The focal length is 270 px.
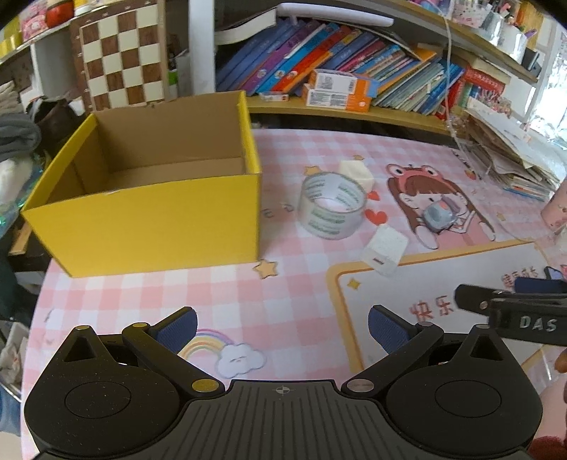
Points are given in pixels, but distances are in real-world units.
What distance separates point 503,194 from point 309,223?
1.758 ft

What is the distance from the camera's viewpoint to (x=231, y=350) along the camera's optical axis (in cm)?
22.5

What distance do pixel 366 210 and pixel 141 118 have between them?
1.170 feet

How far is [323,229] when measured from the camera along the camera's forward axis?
31.0 centimetres

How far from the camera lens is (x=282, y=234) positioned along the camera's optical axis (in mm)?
319

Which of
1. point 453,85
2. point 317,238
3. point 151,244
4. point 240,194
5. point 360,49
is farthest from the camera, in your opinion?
point 453,85

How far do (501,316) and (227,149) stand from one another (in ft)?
1.327

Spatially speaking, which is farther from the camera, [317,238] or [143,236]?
[317,238]

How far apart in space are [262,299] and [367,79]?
49.5 cm

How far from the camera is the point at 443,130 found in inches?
21.93

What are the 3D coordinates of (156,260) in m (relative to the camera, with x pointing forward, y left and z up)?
(0.253, 0.134, -0.016)

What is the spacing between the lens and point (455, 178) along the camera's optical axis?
1.535 feet

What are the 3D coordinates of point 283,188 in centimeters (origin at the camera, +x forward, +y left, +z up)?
(37.7, 0.0, 8.2)

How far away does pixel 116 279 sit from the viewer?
254 mm

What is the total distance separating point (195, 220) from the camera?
0.729 feet

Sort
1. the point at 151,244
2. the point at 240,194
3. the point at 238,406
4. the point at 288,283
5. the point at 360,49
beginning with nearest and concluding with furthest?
the point at 238,406 → the point at 240,194 → the point at 151,244 → the point at 288,283 → the point at 360,49

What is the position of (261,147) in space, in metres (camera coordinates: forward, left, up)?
(0.447, 0.040, 0.174)

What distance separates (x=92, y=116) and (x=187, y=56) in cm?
24.5

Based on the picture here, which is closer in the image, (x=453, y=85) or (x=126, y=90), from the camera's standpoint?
(x=126, y=90)

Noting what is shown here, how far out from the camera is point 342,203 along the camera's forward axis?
1.195 feet

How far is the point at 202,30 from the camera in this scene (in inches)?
12.60

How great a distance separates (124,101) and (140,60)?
7.1 centimetres

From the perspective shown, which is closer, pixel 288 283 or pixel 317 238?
pixel 288 283
